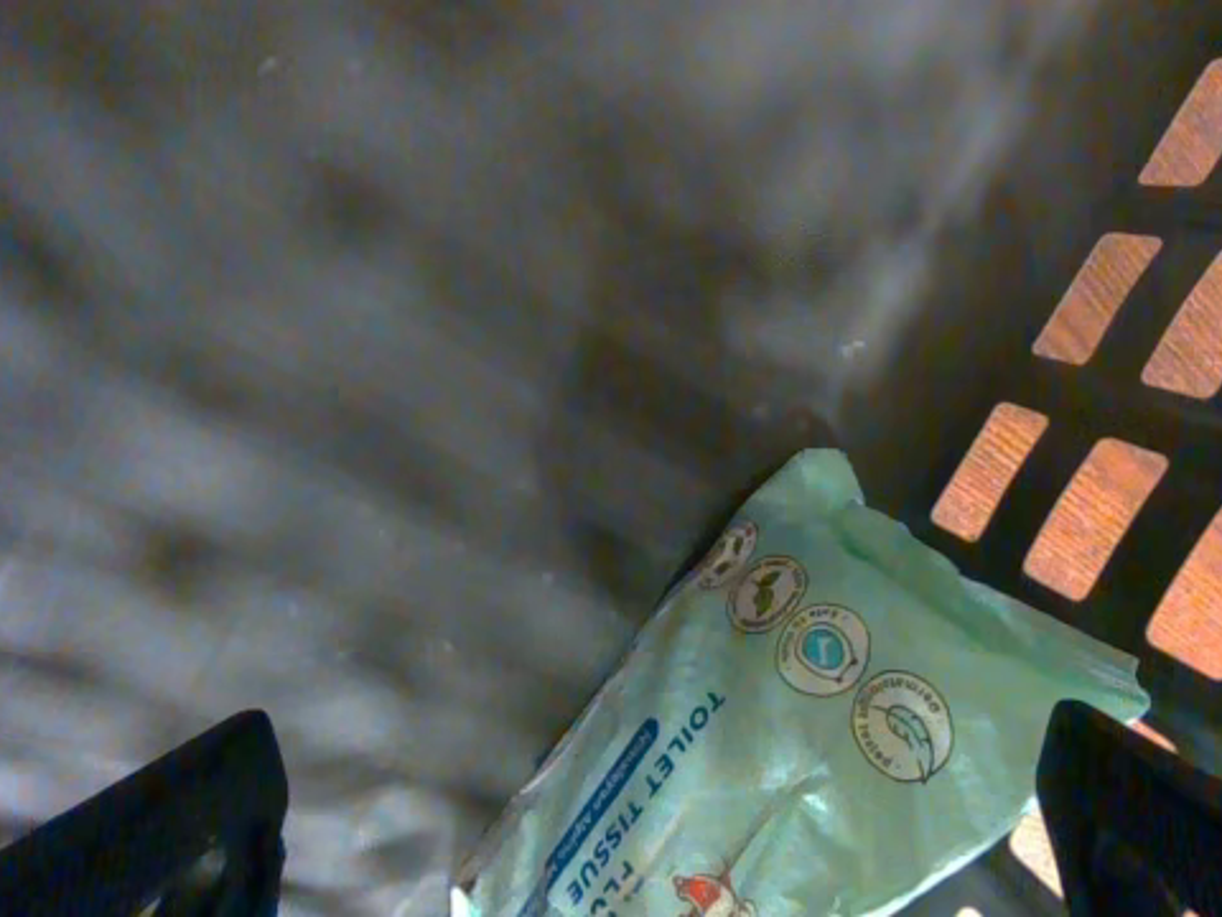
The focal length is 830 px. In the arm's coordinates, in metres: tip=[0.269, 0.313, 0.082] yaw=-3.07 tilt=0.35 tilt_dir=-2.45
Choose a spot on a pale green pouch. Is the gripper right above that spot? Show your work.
Pale green pouch: at (793, 765)
Where the gripper would land: (563, 551)
Offset right in the picture ≈ 0.024 m
Offset up in the picture ≈ -0.016 m
Picture right, in the arm's axes = (cos(yaw), sin(yaw)) = (cos(-3.07), sin(-3.07)) = (-0.997, -0.072)
Picture up, in the arm's axes = (-sin(yaw), cos(yaw)) = (0.072, -0.997)
Move = offset right · picture right + offset up · picture up = 0.024 · (-0.997, -0.072) + (-0.016) · (0.072, -0.997) = (-0.025, 0.014) m
Goal = tip + move = (0.269, 0.313) + (-0.025, 0.014) = (0.244, 0.327) m
Length of the move = √((-0.025)² + 0.014²) = 0.029 m
Lined up (within 0.02 m)? 0.029 ≥ 0.02, so no
